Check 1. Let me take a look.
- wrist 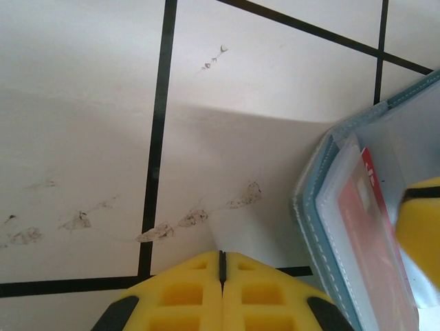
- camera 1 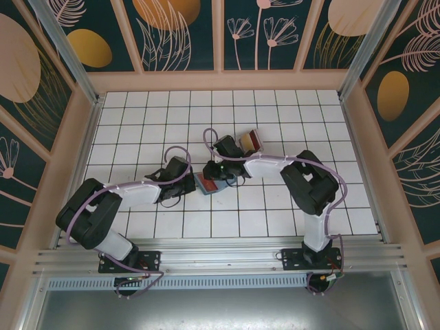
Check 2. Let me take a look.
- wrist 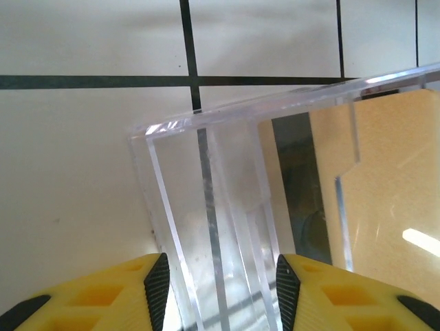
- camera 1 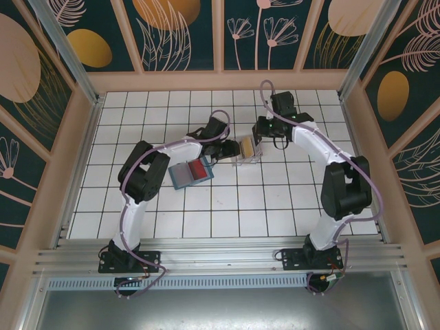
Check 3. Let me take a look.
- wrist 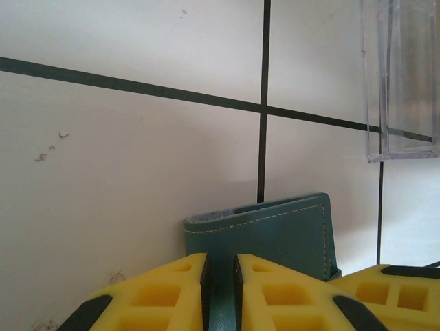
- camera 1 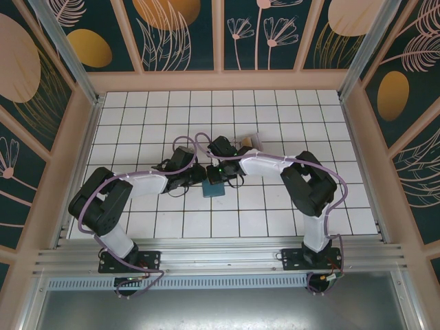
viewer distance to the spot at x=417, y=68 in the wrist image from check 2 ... 0.202 meters.
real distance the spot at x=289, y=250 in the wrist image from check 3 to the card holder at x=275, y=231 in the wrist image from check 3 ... 0.012 meters.
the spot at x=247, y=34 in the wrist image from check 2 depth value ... 0.121 meters.
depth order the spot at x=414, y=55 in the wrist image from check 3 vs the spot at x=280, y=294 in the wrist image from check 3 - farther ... The spot at x=414, y=55 in the wrist image from check 3.
